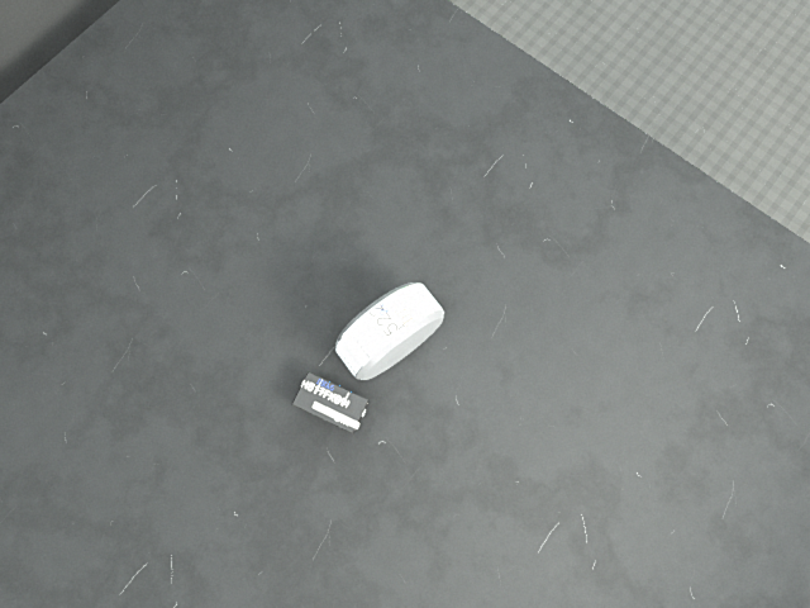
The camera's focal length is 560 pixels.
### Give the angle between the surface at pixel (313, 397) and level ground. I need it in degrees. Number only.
0

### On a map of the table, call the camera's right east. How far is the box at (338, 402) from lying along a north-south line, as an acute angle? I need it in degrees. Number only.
64

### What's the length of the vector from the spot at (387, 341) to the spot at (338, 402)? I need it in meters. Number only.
0.083

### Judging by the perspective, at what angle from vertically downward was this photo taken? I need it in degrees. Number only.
15

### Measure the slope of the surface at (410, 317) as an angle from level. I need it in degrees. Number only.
19

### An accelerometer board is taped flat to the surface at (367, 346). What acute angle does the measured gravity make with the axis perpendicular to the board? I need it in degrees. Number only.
33

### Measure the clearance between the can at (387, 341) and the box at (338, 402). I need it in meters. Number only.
0.013

